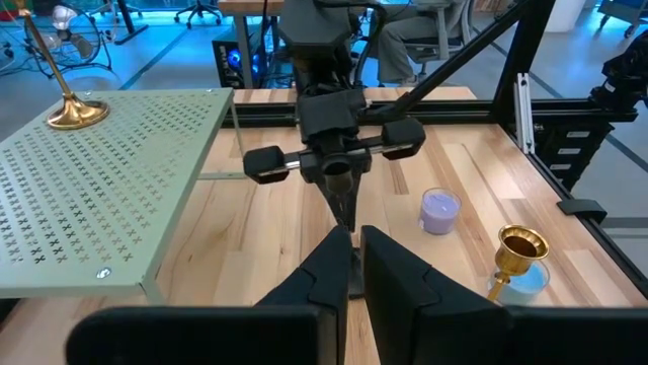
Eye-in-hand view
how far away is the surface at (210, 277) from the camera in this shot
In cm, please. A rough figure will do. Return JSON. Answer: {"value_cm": 41}
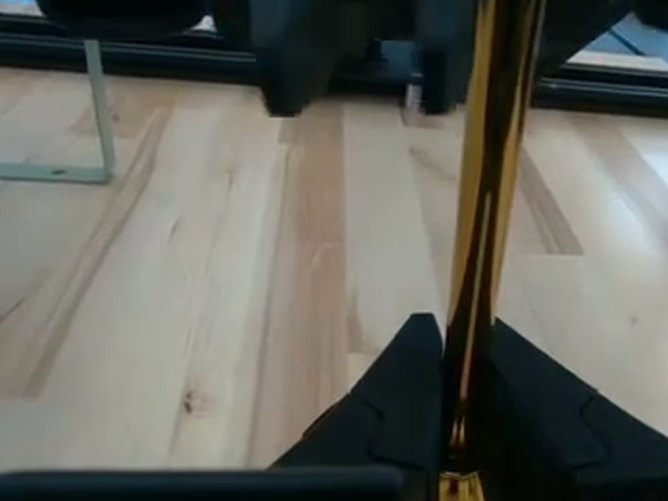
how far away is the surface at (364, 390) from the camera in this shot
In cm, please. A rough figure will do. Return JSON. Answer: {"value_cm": 8}
